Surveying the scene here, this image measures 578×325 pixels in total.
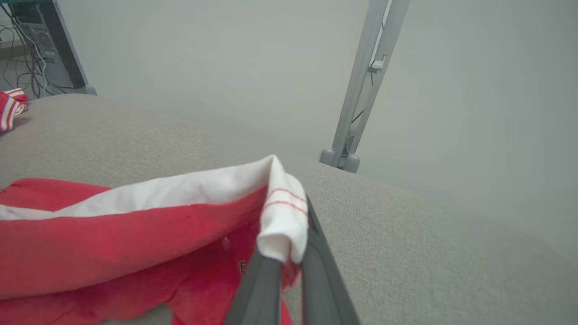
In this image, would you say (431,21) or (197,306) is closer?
(197,306)

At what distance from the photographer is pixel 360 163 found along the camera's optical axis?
2.179ft

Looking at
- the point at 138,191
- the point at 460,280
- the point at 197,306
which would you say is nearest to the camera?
the point at 138,191

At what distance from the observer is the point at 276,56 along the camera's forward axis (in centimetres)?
56.2

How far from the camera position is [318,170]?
1.211 ft

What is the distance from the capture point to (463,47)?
0.424 meters

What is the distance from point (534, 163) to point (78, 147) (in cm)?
89.2

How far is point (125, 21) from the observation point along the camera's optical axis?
2.101ft

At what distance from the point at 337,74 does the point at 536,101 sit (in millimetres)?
412

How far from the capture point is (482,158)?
1.714ft

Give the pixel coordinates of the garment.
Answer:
[282,212]

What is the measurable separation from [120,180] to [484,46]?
0.657 metres

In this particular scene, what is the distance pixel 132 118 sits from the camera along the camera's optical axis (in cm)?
42.3

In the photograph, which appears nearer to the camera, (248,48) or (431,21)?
(431,21)

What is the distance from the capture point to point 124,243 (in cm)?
11.6

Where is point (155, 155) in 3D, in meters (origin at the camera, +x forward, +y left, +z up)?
(0.329, 0.198, 0.038)

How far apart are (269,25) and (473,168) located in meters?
0.610

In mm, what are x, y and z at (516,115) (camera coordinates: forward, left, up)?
(450, -482, 139)
